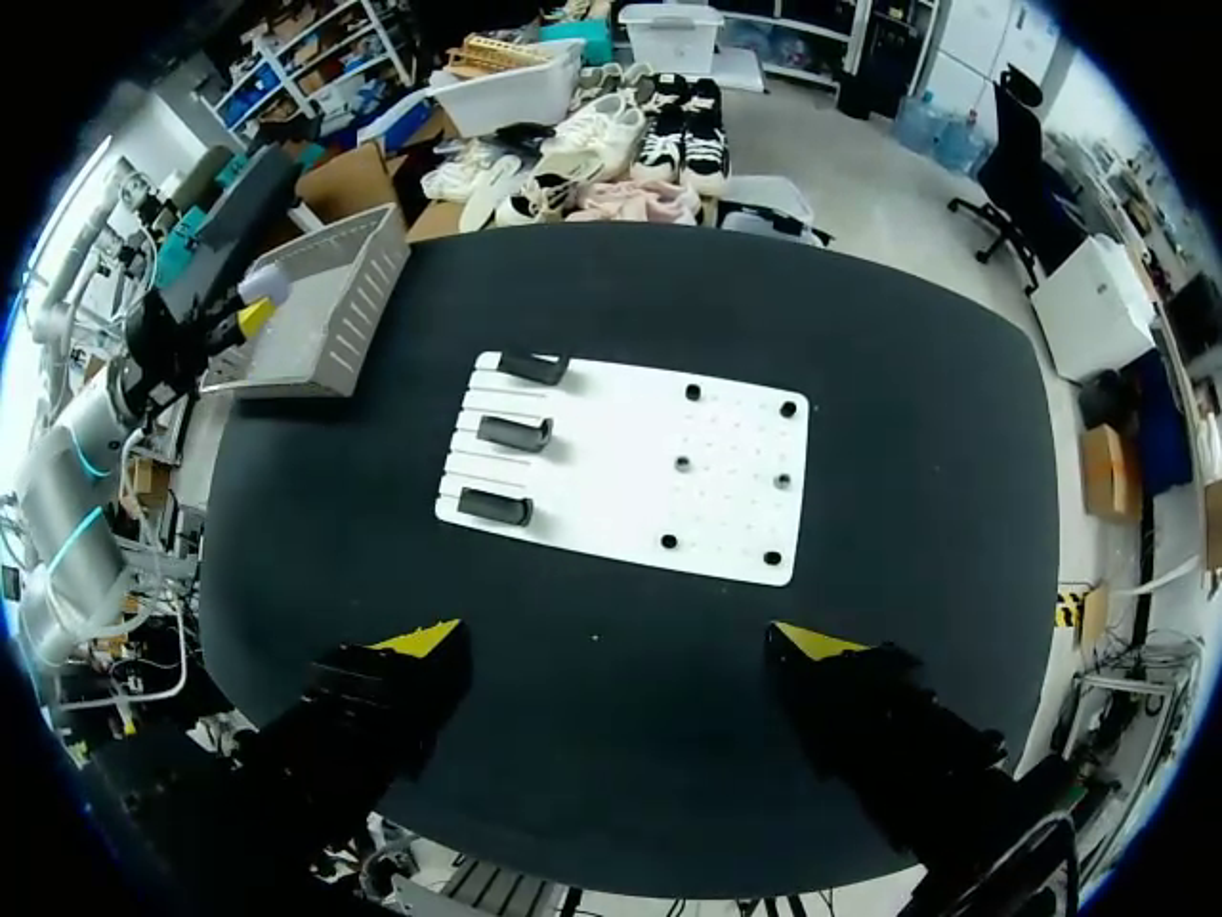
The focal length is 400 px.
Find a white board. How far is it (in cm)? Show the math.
Position in the image: (608, 491)
Endpoints: (610, 559), (645, 369)
Size in the image = sqrt((645 - 610)**2 + (559 - 369)**2) = 193 px
True size ~ 15.9 cm
Distance from the camera = focal length * true size / size in the image = 400 * 15.9 / 193 = 33.0 cm
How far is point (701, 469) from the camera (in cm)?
30.9
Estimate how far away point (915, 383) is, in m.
0.311
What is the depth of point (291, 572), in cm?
34.1
